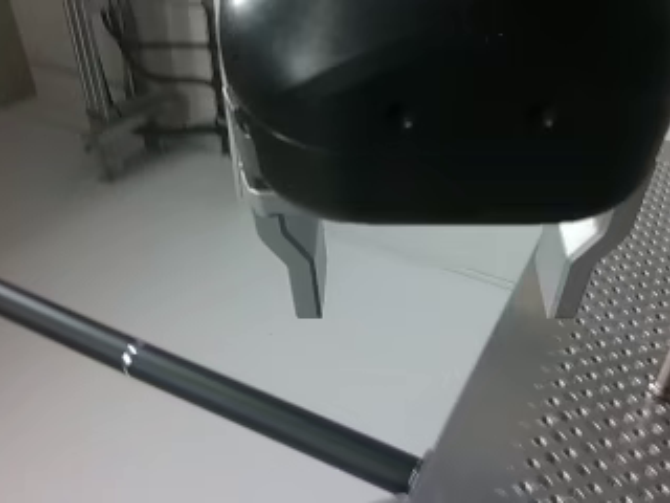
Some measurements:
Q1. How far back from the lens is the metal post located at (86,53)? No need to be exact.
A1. 70 inches.

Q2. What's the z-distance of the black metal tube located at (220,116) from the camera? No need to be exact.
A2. 78 inches.

